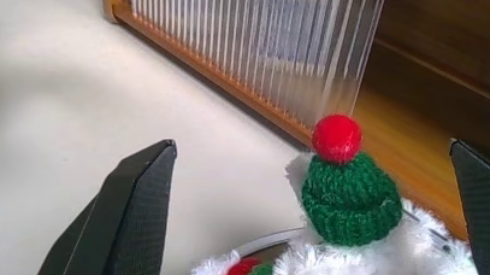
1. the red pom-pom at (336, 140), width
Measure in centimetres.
1.4 centimeters
